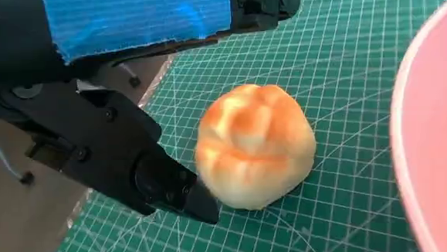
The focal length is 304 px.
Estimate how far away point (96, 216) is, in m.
0.227
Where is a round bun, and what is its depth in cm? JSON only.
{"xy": [255, 144], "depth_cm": 16.9}
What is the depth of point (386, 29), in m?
0.250
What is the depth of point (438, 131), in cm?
11.4
